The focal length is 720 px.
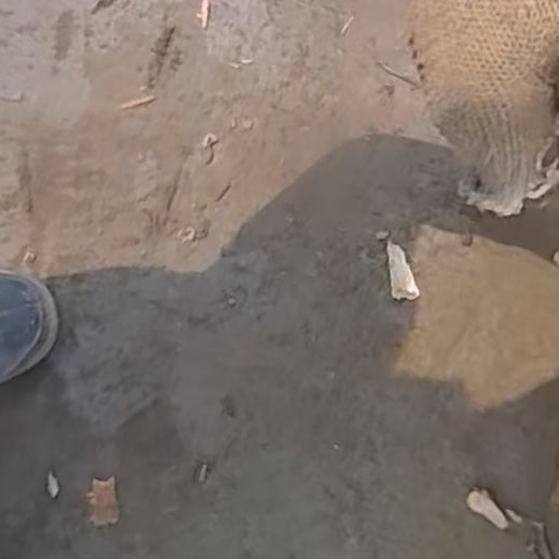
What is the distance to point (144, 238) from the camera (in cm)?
62.4

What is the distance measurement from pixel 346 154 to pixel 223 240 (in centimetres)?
14.1

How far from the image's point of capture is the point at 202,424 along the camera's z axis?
1.851 ft

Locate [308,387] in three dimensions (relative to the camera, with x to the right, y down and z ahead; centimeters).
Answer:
(2.2, 8.2, 57.5)

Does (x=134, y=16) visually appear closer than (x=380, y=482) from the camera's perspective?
No

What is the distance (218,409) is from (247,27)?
39.7cm

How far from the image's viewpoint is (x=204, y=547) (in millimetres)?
535

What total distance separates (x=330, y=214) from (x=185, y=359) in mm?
178

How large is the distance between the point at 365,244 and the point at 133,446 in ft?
0.823

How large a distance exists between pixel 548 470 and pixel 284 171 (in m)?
0.319

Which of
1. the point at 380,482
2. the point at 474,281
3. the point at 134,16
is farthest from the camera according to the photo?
the point at 134,16

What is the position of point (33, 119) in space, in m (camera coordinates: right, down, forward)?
(-0.241, -0.156, 0.679)

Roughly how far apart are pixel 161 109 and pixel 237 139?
8.2 cm

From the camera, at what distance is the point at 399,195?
645 millimetres

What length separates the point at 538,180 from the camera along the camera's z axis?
0.211 m

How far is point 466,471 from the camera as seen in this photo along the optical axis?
551 mm

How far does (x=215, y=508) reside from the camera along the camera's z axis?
54.4 cm

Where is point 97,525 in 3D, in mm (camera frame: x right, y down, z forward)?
(-131, 175, 538)

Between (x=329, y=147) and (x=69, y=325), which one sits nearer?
(x=69, y=325)

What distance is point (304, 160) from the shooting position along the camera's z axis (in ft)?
2.165

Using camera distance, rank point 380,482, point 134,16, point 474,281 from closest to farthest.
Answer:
point 380,482 < point 474,281 < point 134,16

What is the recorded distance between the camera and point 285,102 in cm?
68.4
